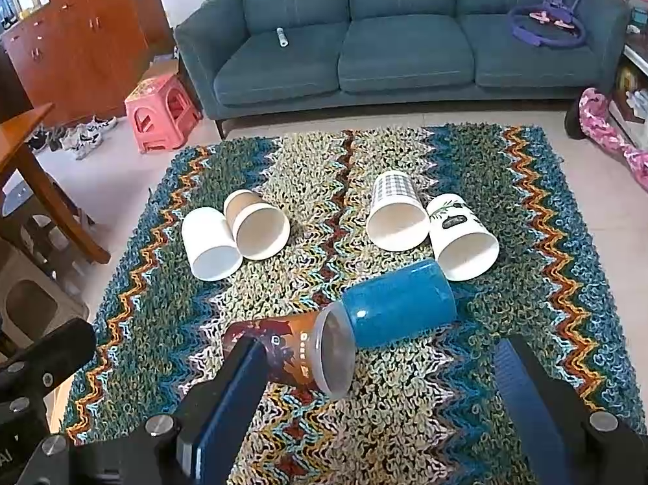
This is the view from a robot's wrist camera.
<question>Would panning the wrist camera slightly right bring the printed plastic cup at (465, 248) nearer the image centre?</question>
<answer>yes</answer>
<question>Going by the picture, should the plain white cup at (209, 243) be shifted left or right to make it less off-centre?</question>
<answer>right</answer>
<question>Poking the blue cup at (400, 304) so it drifts toward the plain white cup at (209, 243): right or left side, as the camera sees it?</question>
<answer>right</answer>
<question>Ignoring the half of the frame that the printed plastic cup at (465, 248) is in, which half remains to look at, right or left?</question>
<answer>left</answer>
